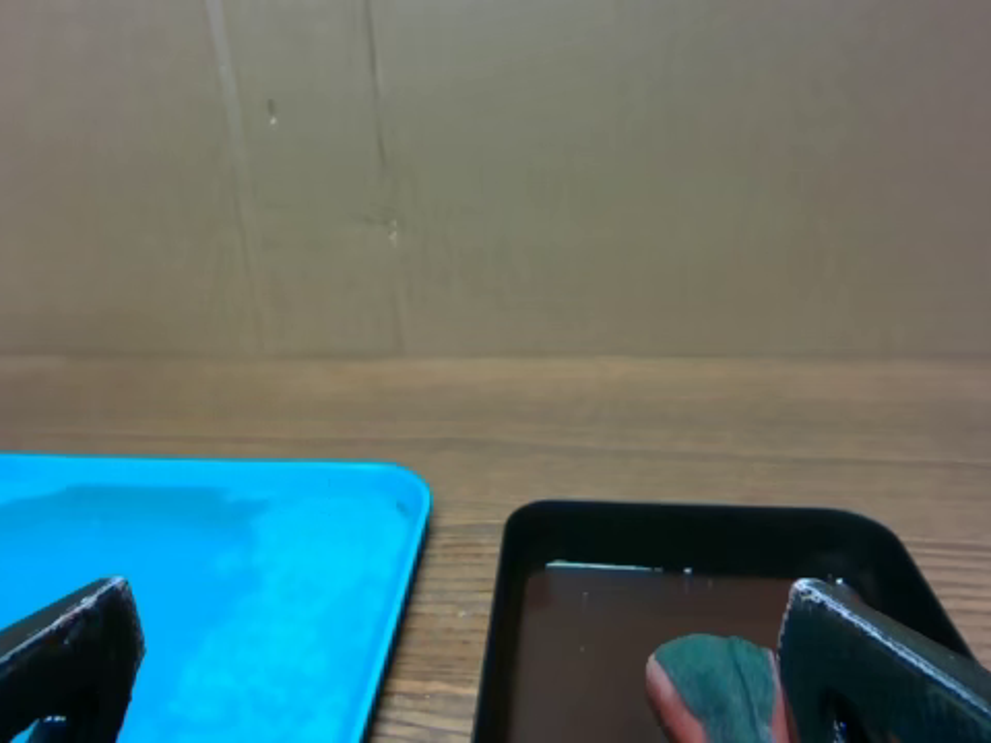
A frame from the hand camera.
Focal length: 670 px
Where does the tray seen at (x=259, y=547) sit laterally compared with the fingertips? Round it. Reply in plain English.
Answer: Centering the tool tip on the tray seen at (x=259, y=547) calls for a sideways translation of 0.12 m to the left.
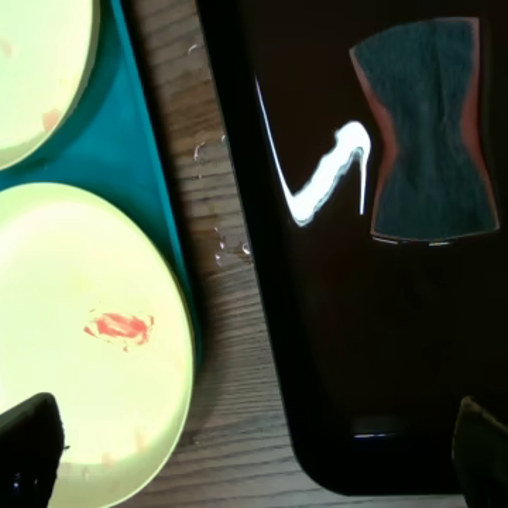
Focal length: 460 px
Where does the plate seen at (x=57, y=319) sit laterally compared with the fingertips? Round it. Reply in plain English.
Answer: Centering the tool tip on the plate seen at (x=57, y=319) calls for a sideways translation of 0.12 m to the left.
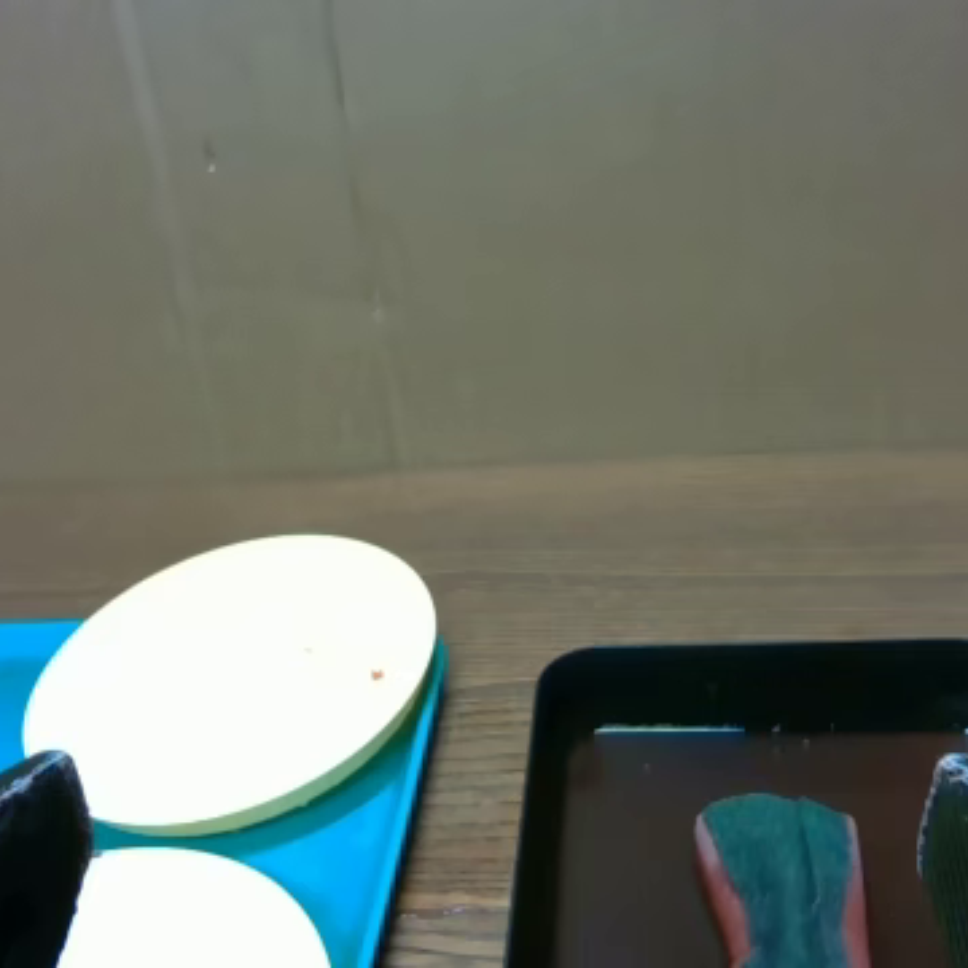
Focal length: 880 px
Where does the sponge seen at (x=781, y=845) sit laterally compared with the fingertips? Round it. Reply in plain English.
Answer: Centering the tool tip on the sponge seen at (x=781, y=845) calls for a sideways translation of 0.09 m to the right.
